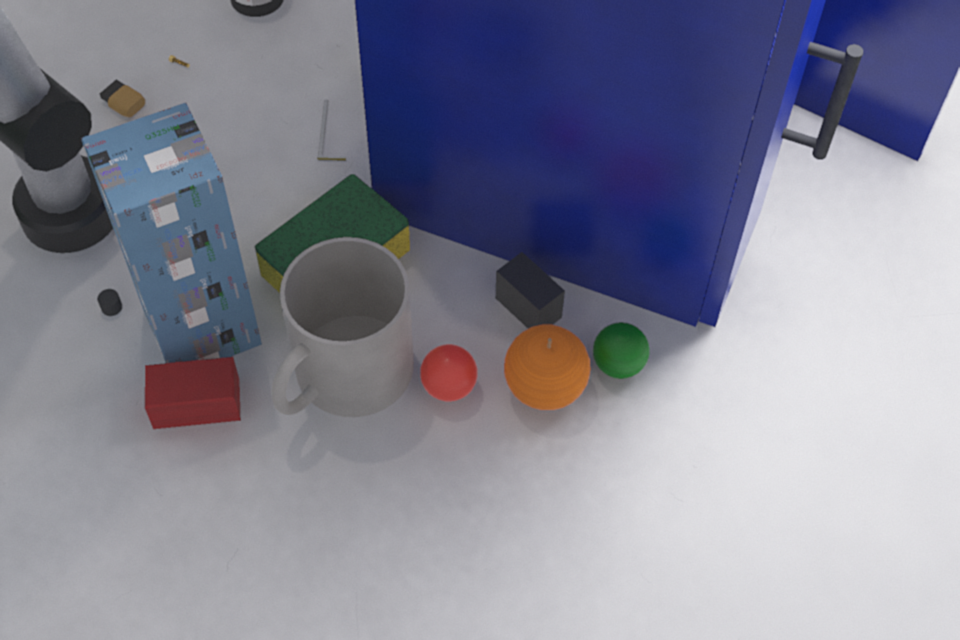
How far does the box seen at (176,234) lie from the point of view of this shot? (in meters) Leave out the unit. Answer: 0.919
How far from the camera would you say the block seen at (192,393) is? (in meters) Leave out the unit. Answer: 1.008
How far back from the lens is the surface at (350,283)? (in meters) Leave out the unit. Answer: 1.044
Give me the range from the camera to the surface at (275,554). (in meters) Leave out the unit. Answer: 0.981
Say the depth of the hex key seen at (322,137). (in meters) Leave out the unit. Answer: 1.177
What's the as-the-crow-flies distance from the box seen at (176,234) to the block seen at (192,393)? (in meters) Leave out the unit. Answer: 0.141
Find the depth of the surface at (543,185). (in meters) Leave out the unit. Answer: 1.017
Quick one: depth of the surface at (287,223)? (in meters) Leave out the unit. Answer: 1.083
